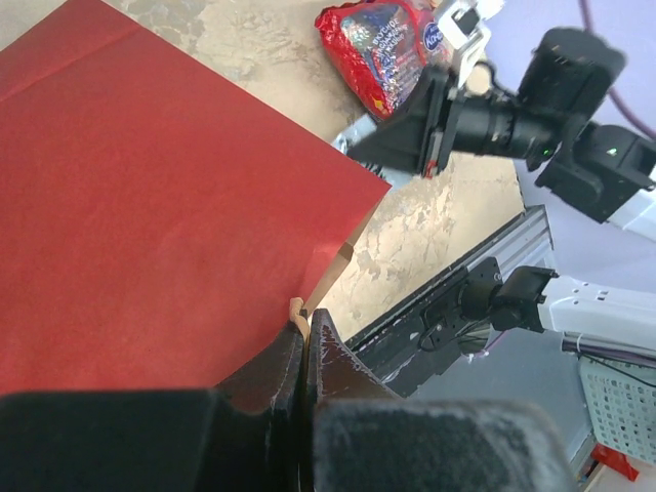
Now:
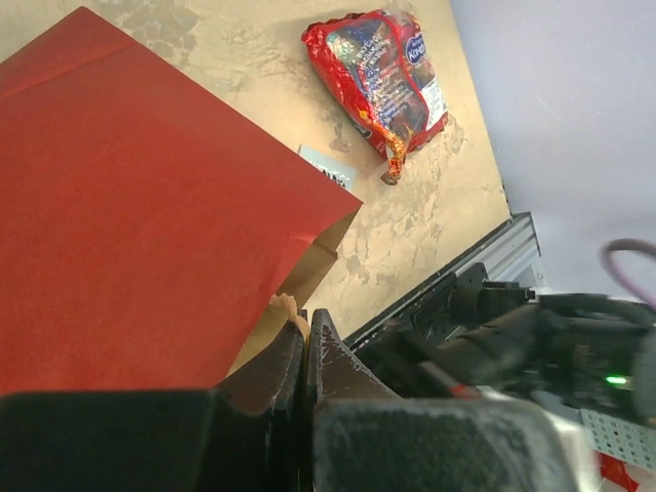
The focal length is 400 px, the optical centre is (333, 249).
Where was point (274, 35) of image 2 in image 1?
[285, 20]
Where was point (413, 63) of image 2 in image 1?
[430, 49]
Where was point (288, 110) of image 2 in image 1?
[299, 99]
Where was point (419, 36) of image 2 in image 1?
[437, 21]
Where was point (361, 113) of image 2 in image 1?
[376, 102]
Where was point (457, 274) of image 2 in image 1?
[469, 268]
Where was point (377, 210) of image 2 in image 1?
[389, 204]
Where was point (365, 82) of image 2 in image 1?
[381, 70]
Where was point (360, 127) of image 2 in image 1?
[375, 117]
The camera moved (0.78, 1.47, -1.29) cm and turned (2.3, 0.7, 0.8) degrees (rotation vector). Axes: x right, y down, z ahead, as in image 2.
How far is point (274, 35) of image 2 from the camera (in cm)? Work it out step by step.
Match in image 1: (285, 20)
Lens distortion: small
With the camera's turn undone = (285, 20) rotated by (-2.3, -0.7, -0.8) degrees = (278, 41)
Disparity in y = 41 - 35 = 6 px, too small to triangulate
Depth by eye ≈ 50.2 cm
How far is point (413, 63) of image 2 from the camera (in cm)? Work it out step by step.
Match in image 1: (430, 49)
Lens distortion: small
With the camera's turn undone = (430, 49) rotated by (-2.3, -0.7, -0.8) degrees = (420, 68)
Disparity in x = 420 - 413 = 7 px, too small to triangulate
Depth by eye ≈ 54.0 cm
